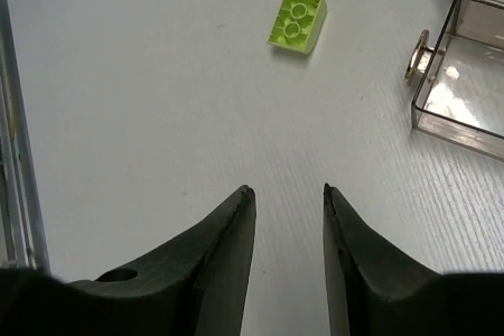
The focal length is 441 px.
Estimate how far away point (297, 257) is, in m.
0.33
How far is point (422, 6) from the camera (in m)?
0.34
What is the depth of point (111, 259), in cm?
35.8
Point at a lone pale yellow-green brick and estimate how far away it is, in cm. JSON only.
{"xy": [299, 20], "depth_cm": 34.1}
